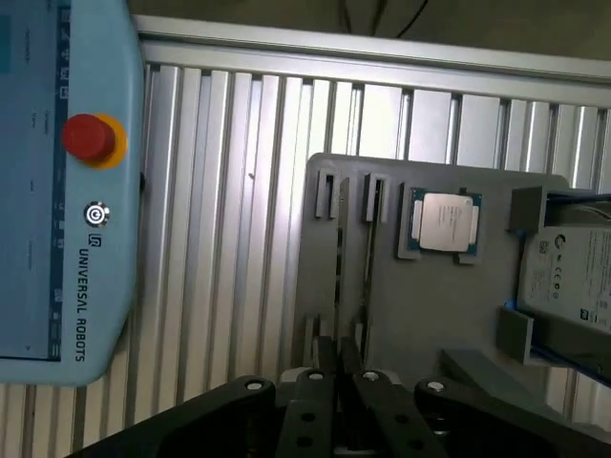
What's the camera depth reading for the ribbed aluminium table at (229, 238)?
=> 29.9 cm
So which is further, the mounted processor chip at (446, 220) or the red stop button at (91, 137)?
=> the mounted processor chip
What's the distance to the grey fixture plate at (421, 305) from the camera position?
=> 29.4 cm
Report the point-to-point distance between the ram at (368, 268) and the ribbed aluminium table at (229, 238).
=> 11.2 cm
